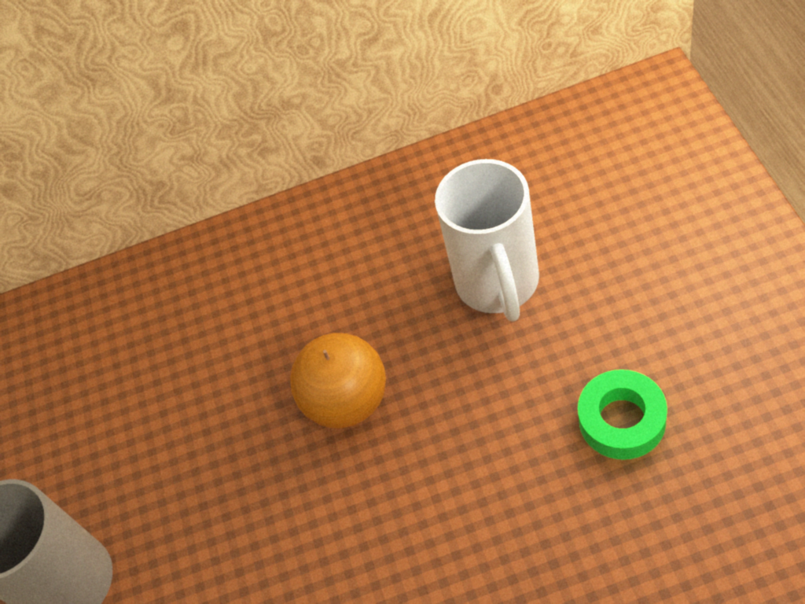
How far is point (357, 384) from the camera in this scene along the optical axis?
0.750 metres

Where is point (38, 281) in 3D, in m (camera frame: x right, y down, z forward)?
(-0.314, -0.017, 0.925)

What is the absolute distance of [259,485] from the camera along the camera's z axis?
2.564ft

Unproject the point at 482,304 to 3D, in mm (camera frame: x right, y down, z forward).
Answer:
(61, 2, 820)

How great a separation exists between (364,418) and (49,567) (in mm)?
233

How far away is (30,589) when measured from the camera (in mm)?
688

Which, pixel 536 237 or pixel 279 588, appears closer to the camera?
pixel 279 588

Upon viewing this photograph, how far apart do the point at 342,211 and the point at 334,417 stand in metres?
0.220

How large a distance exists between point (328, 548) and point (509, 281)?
224 millimetres

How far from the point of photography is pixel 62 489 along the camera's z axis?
80.9 cm

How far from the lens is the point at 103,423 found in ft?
2.738

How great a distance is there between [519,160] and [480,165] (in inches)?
5.34

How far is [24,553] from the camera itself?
0.764m

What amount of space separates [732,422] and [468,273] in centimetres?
21.3

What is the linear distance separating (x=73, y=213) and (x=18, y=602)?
1.060 feet

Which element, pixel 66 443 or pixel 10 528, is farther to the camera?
pixel 66 443

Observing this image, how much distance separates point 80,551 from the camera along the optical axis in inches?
28.29

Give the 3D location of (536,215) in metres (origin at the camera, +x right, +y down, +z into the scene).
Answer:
(0.109, -0.071, 0.870)

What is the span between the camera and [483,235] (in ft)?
2.436

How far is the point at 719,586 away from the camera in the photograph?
2.248 ft
